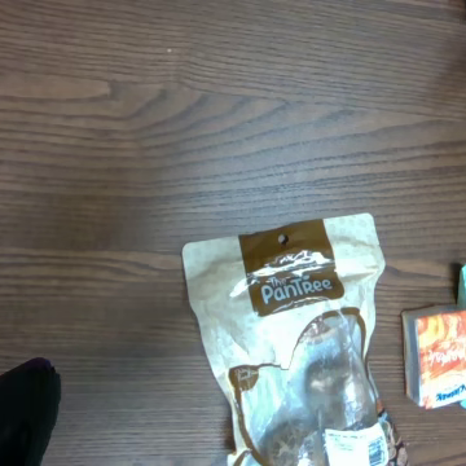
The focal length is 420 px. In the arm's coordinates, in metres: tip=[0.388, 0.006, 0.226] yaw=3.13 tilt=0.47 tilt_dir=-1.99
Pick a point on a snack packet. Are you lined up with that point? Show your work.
Snack packet: pixel (282, 280)
Spot straight below the gripper: (212, 271)
Error right in the picture ≈ 0.051 m
Error up in the picture ≈ -0.006 m
Picture right, in the arm's axes = (cos(yaw), sin(yaw)) = (cos(3.13), sin(3.13)) = (-1.000, 0.012)
Picture up, in the arm's axes = (-sin(yaw), cos(yaw)) = (-0.012, -1.000)
Move = error right × picture right + error up × picture up = 0.051 × (-1.000, 0.012) + (-0.006) × (-0.012, -1.000) = (-0.051, 0.007) m
Goal = tip + move = (0.388, 0.006) + (-0.051, 0.007) = (0.337, 0.013) m
Distance to move = √((-0.051)² + 0.007²) = 0.051 m
Lined up (within 0.02 m)? 0.051 ≥ 0.02, so no
